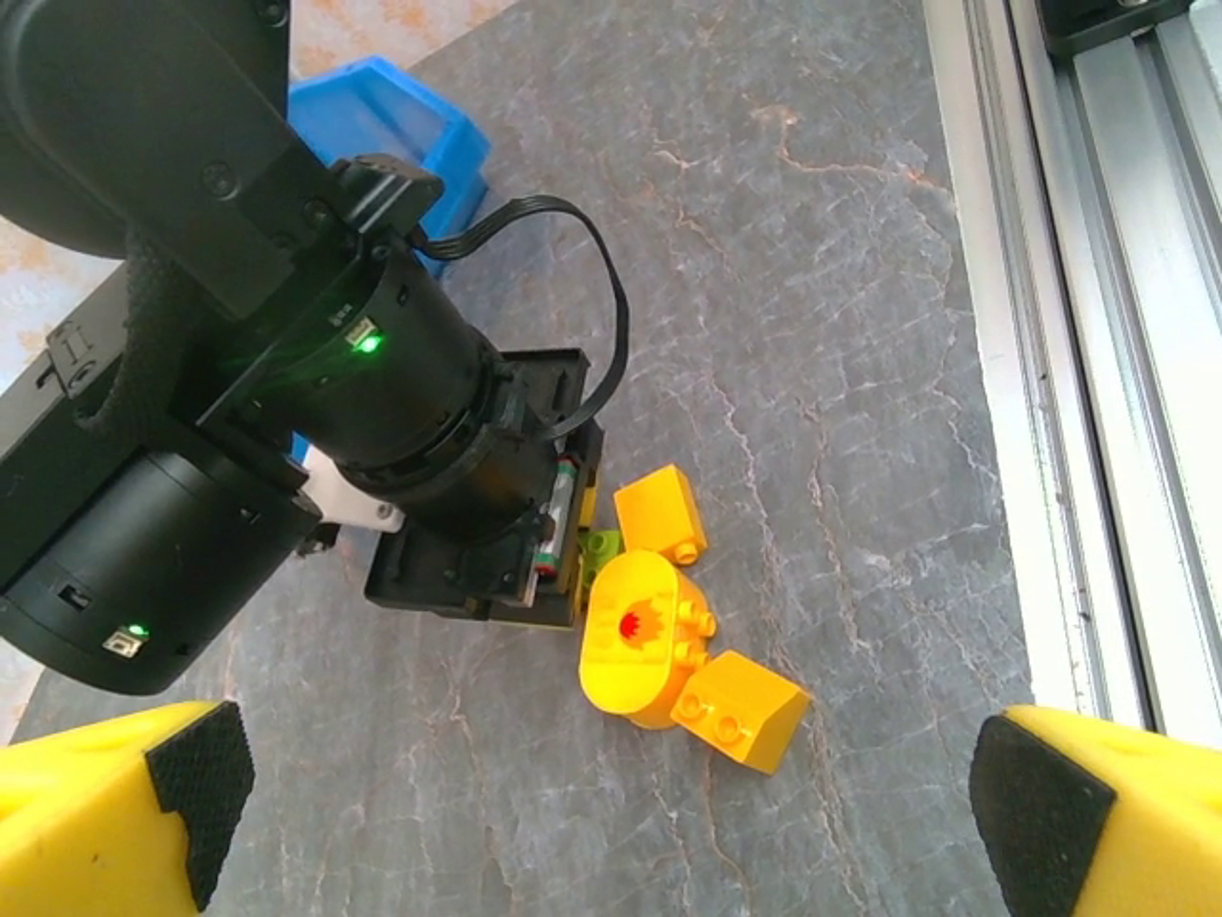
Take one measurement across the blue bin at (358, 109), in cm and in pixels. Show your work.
Physical size ≈ 15.3 cm
Edge pixels: (312, 79), (480, 198)
Size in pixels = √((480 - 312)² + (198 - 79)²) = 206 px
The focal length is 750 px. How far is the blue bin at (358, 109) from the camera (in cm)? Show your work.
Depth = focal length × physical size / size in pixels = 750 × 15.3 / 206 = 55.7 cm
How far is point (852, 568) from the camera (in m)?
0.282
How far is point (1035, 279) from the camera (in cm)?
29.9
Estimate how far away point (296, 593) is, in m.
0.463
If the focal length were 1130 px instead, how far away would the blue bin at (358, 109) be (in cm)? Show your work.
Depth = focal length × physical size / size in pixels = 1130 × 15.3 / 206 = 83.9 cm
